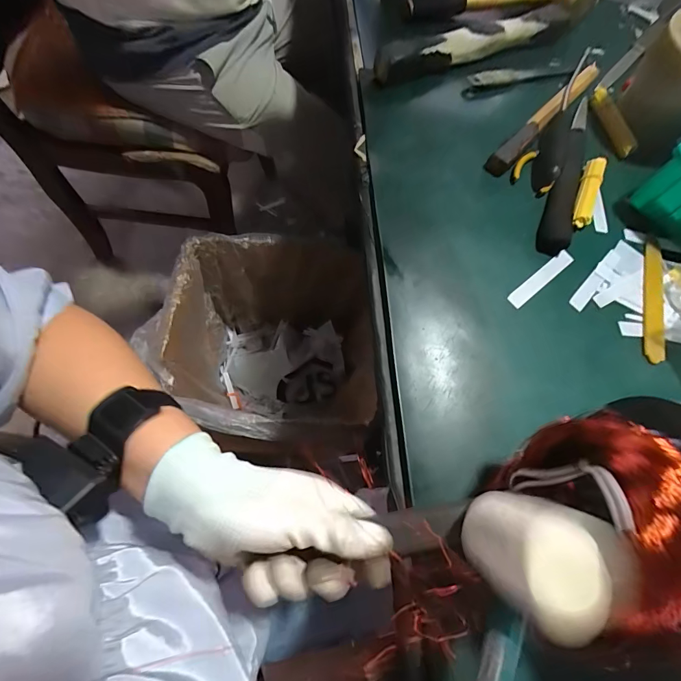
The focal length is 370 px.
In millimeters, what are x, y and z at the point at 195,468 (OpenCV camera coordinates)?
(-91, 81, 234)

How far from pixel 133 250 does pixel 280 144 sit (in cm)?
53.2

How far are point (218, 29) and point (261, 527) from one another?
2.269 feet

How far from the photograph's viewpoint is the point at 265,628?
356mm

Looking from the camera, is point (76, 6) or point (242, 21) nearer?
point (76, 6)

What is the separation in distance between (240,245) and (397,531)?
59.1 centimetres

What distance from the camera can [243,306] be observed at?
2.813ft

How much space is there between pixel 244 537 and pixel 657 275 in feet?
1.565

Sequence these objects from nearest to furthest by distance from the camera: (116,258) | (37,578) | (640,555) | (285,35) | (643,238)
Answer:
(37,578) → (640,555) → (643,238) → (285,35) → (116,258)

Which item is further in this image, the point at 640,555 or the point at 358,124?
the point at 358,124

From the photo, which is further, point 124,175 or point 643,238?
point 124,175

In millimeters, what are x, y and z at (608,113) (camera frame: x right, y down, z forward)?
(341, -289, 475)

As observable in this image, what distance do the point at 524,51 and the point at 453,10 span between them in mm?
121

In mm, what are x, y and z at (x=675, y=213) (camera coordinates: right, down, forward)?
(365, -138, 406)

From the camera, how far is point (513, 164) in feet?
1.390

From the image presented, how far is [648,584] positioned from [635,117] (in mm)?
505

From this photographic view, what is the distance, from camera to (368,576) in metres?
0.256

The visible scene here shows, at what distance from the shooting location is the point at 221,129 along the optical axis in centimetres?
67.6

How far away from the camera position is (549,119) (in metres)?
0.447

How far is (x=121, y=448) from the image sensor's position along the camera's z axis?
0.813 feet

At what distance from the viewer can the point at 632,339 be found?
37.0cm

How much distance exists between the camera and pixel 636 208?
16.86 inches

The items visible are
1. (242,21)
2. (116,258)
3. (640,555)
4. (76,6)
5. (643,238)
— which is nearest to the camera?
(640,555)
